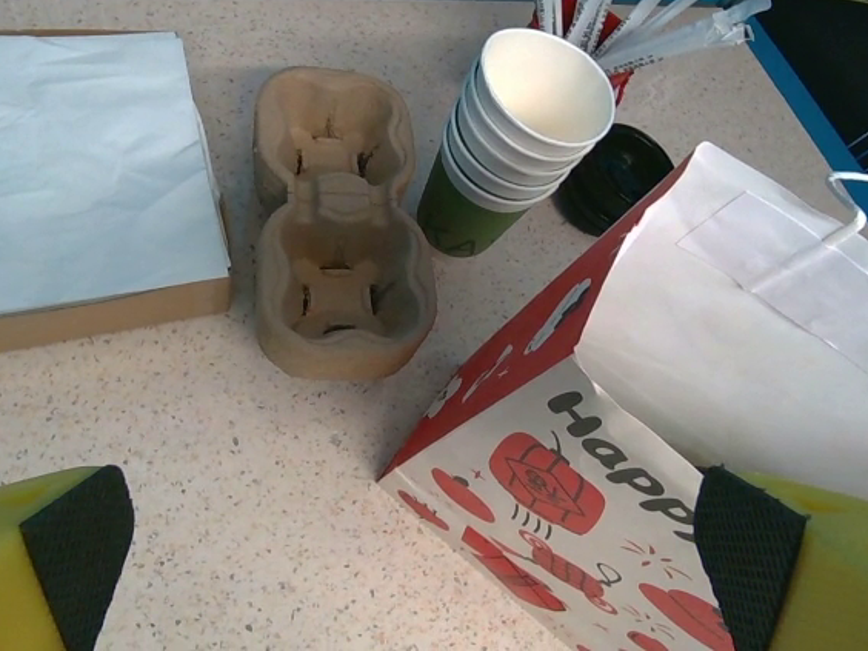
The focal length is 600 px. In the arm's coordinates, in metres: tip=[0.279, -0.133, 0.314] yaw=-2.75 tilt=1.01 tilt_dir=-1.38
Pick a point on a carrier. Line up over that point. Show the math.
Carrier: at (337, 243)
Spot straight below the gripper: (257, 581)
Error right in the image ≈ 0.021 m
Error up in the image ≈ 0.193 m
Image right, in the arm's axes = (cos(yaw), sin(yaw)) = (cos(-2.75), sin(-2.75)) = (-0.924, -0.382)
Image up, in the arm's axes = (-sin(yaw), cos(yaw)) = (0.382, -0.924)
Move = error right * image right + error up * image up = 0.021 * (-0.924, -0.382) + 0.193 * (0.382, -0.924) = (0.054, -0.186) m
Goal = tip + move = (0.279, -0.133) + (0.054, -0.186) = (0.333, -0.319) m
Length of the move = sqrt(0.054^2 + (-0.186)^2) = 0.194 m
Lined up to begin with (within 0.02 m)? 0.194 >= 0.02, so no
